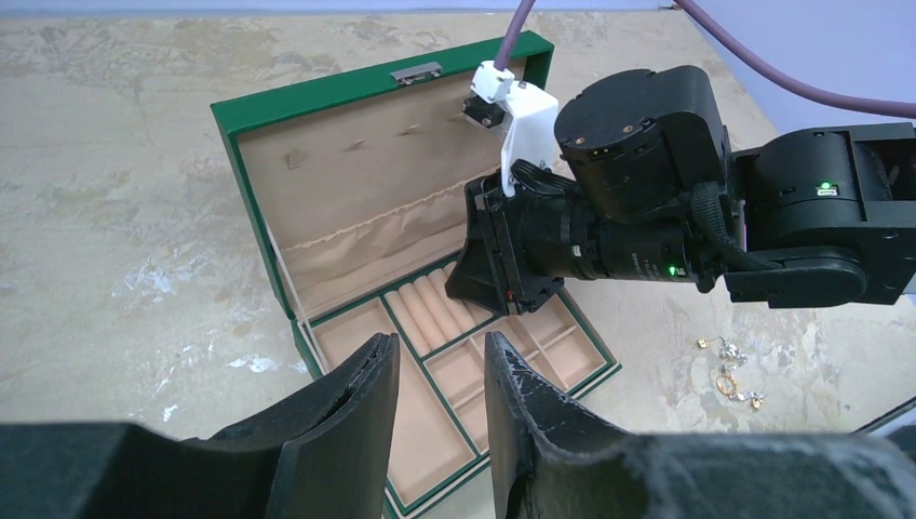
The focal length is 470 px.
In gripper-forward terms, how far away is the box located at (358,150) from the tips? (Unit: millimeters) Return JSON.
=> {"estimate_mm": 179}
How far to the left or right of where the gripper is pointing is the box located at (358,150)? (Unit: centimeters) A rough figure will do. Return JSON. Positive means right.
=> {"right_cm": -6}
